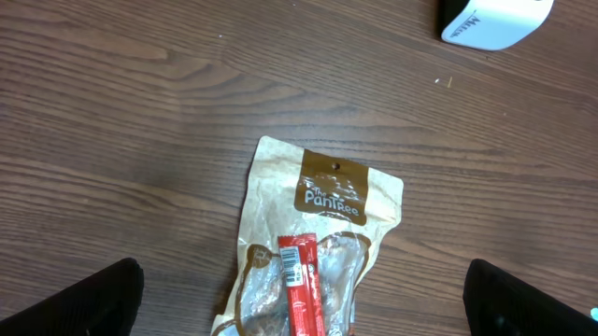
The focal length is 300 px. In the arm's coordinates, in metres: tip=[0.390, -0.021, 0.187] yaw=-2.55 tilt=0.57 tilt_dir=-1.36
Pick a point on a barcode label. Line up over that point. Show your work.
Barcode label: pixel (290, 252)
Going straight down, the gripper lands at: (252, 219)
Error right in the picture: about 0.032 m
Error up in the picture: about -0.028 m
Picture right, in the arm's axes = (cos(yaw), sin(yaw)) = (cos(-2.55), sin(-2.55)) = (-0.830, -0.558)
Picture up, in the arm's axes = (-sin(yaw), cos(yaw)) = (0.558, -0.830)
Move = error right * picture right + error up * picture up = 0.032 * (-0.830, -0.558) + (-0.028) * (0.558, -0.830) = (-0.042, 0.005) m
Goal = tip + move = (0.390, -0.021) + (-0.042, 0.005) = (0.348, -0.016) m
Length of the move = sqrt((-0.042)^2 + 0.005^2) = 0.042 m
Lined up before the move (within 0.02 m)? 0.042 >= 0.02, so no
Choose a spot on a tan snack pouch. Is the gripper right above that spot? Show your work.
Tan snack pouch: pixel (316, 194)
Going straight down, the gripper lands at: (252, 219)
Error right in the picture: about 0.056 m
Error up in the picture: about 0.023 m
Picture right, in the arm's axes = (cos(yaw), sin(yaw)) = (cos(-2.55), sin(-2.55)) = (-0.830, -0.558)
Picture up, in the arm's axes = (-sin(yaw), cos(yaw)) = (0.558, -0.830)
Move = error right * picture right + error up * picture up = 0.056 * (-0.830, -0.558) + 0.023 * (0.558, -0.830) = (-0.034, -0.050) m
Goal = tip + move = (0.390, -0.021) + (-0.034, -0.050) = (0.356, -0.071) m
Length of the move = sqrt((-0.034)^2 + (-0.050)^2) = 0.060 m
Lined up (within 0.02 m)? 0.060 >= 0.02, so no
